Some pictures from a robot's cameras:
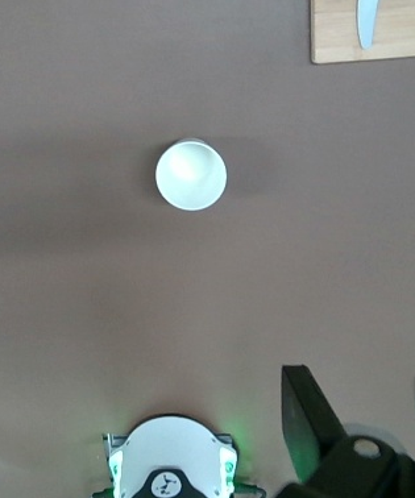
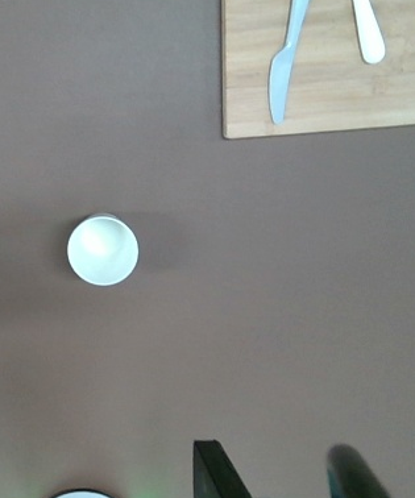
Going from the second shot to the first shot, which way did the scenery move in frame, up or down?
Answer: up
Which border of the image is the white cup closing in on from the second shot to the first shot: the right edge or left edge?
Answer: right edge
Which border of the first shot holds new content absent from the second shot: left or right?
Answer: left
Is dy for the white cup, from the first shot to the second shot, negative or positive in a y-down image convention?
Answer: positive
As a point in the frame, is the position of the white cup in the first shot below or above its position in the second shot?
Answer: above
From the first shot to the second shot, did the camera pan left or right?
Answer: right
